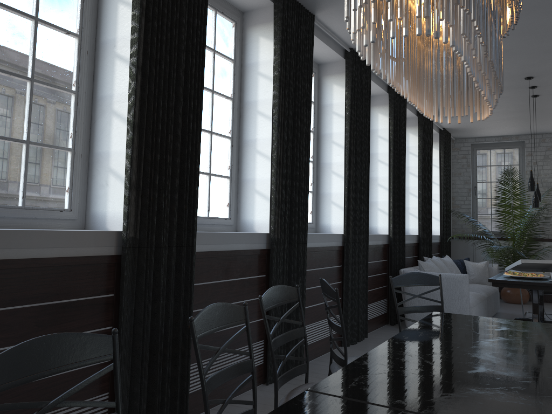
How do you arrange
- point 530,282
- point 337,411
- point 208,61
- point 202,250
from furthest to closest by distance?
point 530,282 → point 208,61 → point 202,250 → point 337,411

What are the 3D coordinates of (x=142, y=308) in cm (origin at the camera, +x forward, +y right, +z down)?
(267, -74, 67)

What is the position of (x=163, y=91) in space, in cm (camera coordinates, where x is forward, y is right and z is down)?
(288, -68, -58)

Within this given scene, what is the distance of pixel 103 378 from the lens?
255cm

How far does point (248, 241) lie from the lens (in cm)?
373

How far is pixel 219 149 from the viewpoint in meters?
4.02

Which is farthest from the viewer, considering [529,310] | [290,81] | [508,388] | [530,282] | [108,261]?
[529,310]

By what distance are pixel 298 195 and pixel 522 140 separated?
24.4ft

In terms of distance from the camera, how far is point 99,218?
280 centimetres

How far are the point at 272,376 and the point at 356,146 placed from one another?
2733 millimetres

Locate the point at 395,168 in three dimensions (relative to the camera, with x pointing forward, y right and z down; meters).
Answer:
(6.61, 1.66, -0.27)

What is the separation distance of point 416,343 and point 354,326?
3036 millimetres

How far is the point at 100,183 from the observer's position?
9.27ft

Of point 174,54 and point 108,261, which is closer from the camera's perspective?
point 108,261

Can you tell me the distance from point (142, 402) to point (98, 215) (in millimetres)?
1088

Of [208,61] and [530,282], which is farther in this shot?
[530,282]

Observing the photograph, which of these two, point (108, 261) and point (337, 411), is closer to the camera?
point (337, 411)

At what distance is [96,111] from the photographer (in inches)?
114

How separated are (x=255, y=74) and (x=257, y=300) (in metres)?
1.94

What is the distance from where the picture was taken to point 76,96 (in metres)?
2.83

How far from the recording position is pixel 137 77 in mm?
2722

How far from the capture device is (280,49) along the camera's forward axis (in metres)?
4.04

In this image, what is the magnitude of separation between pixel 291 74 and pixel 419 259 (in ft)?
15.8
